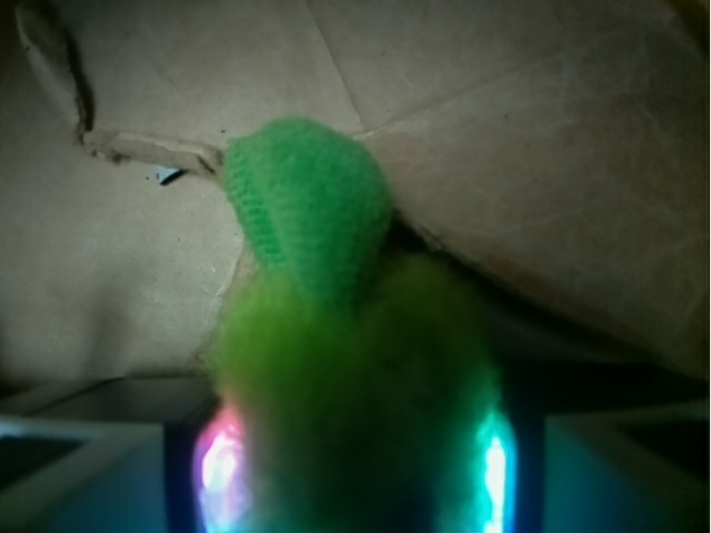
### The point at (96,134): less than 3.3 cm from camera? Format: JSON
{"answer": false}

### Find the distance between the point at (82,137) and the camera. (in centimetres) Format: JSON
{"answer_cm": 6.6}

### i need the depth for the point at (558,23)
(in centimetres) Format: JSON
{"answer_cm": 6.0}

